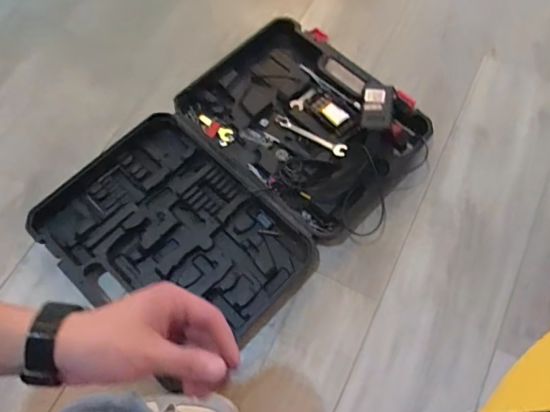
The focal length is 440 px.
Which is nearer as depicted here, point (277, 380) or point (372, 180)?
point (277, 380)

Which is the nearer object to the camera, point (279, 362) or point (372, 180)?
point (279, 362)

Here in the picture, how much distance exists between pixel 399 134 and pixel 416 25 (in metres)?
0.306

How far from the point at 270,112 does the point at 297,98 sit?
61mm

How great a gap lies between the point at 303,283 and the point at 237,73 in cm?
44.6

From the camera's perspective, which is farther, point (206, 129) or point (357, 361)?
point (206, 129)

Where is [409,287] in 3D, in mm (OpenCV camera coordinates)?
(238, 145, 778)

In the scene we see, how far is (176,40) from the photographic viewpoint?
98.1cm

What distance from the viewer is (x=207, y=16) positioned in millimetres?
1008

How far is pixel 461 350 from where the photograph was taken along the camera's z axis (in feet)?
2.413

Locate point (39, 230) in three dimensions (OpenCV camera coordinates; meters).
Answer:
(-0.407, 0.042, 0.763)

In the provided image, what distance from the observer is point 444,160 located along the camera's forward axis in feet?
2.810

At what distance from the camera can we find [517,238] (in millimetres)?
813

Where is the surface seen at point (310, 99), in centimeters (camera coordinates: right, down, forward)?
(7.0, -21.2, 87.8)

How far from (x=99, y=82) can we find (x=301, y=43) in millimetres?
435

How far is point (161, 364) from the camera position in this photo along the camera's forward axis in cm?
32.5

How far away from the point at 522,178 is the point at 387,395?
49.1 cm

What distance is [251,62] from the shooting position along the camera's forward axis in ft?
2.982

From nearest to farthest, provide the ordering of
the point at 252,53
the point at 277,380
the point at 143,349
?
the point at 143,349 → the point at 277,380 → the point at 252,53

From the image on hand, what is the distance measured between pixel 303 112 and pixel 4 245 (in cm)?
61.6

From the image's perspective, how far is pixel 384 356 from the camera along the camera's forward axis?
73.4 centimetres

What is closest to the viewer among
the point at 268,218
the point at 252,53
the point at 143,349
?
the point at 143,349

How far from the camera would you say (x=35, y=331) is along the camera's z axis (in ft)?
1.051
